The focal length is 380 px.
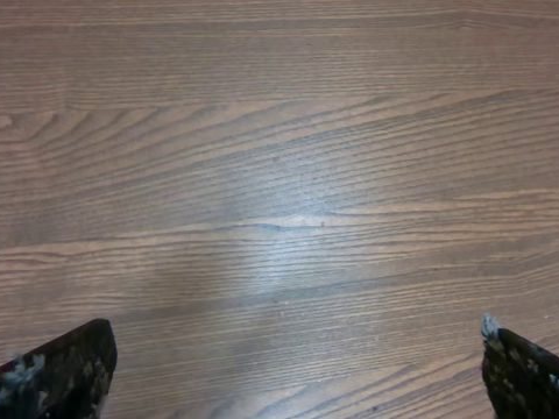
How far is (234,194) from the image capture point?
377 millimetres

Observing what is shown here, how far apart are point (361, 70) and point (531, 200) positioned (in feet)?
0.797

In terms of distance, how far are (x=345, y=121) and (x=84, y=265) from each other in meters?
0.290

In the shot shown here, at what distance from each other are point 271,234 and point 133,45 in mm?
235

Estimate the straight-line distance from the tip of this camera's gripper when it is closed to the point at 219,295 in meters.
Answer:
0.279

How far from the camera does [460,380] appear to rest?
373mm

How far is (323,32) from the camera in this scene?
413 mm

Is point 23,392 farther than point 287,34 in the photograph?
No

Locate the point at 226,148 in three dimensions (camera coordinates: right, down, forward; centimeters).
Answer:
(-5.2, -6.1, 38.3)

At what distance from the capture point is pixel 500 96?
42.5 cm

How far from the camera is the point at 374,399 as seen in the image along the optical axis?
1.189 feet

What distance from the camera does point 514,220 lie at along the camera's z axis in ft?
1.326

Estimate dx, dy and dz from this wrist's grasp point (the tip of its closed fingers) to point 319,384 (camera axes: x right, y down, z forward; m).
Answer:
(0.033, 0.134, 0.265)

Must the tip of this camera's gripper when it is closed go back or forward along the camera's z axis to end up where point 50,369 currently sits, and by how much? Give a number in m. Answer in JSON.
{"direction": "back", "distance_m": 0.021}

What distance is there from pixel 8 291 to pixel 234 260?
19.7 centimetres

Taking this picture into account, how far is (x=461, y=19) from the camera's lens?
1.425 ft

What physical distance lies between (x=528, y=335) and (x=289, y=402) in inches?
10.40

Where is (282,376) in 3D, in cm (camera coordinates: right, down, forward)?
(0.3, 15.8, 35.7)

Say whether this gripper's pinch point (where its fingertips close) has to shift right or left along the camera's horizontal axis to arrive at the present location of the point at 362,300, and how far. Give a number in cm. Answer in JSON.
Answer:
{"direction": "right", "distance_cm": 7.8}

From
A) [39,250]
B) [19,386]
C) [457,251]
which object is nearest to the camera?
[19,386]

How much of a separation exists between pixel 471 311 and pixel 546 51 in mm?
332

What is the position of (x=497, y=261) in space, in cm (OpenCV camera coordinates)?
(23.8, 5.7, 39.6)

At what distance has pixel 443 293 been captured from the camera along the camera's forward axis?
0.384 meters

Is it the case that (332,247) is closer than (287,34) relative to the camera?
Yes

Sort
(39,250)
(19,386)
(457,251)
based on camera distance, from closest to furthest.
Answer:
(19,386), (39,250), (457,251)

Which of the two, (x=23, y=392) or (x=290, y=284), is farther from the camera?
(x=290, y=284)

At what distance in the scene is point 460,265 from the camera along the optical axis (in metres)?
0.390
